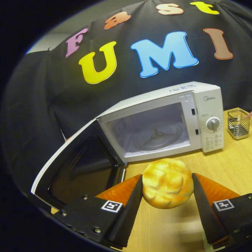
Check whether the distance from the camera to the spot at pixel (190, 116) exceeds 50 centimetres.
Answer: no
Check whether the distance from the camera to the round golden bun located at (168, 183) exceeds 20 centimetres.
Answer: no
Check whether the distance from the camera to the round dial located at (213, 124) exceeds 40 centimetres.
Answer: no
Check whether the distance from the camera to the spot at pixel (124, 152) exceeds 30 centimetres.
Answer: yes
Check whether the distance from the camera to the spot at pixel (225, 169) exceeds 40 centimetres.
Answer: no
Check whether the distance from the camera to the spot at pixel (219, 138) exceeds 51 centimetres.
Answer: no
